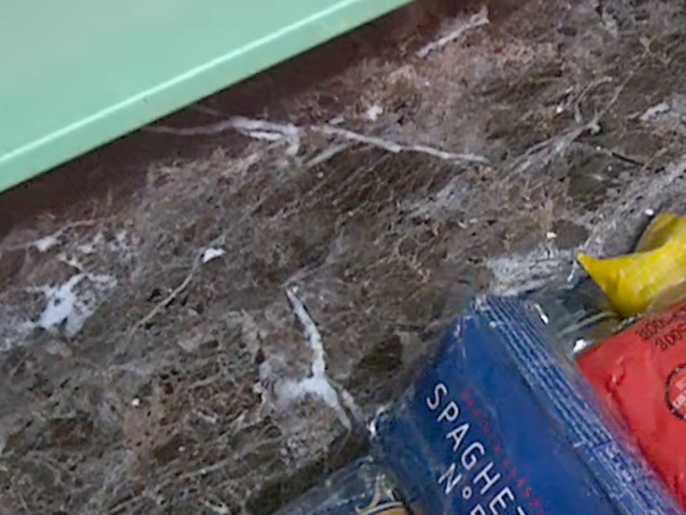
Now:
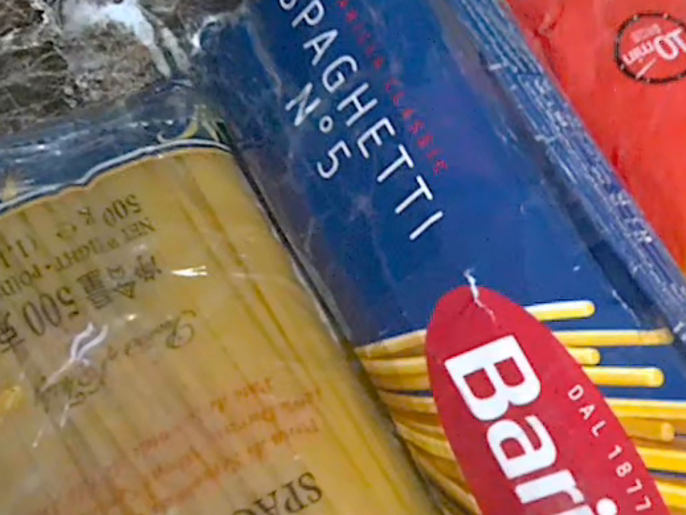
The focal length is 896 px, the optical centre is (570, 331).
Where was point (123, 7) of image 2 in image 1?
[314, 380]
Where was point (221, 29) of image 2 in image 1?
[389, 419]
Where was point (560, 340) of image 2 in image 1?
out of view
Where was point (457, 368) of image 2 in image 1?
out of view
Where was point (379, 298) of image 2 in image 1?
out of view
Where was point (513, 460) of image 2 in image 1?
out of view
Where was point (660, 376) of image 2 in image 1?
out of view
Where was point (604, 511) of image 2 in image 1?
out of view
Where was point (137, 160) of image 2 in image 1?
out of view
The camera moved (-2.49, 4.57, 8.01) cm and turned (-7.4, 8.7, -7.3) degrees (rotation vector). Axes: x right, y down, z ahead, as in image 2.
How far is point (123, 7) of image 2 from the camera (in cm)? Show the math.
In image 1: (314, 380)
Lens distortion: small, but non-square pixels can throw off triangulation
Depth ~ 26.7 cm
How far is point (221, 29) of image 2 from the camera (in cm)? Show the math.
In image 1: (389, 419)
Lens distortion: small, but non-square pixels can throw off triangulation
Depth ~ 21.2 cm
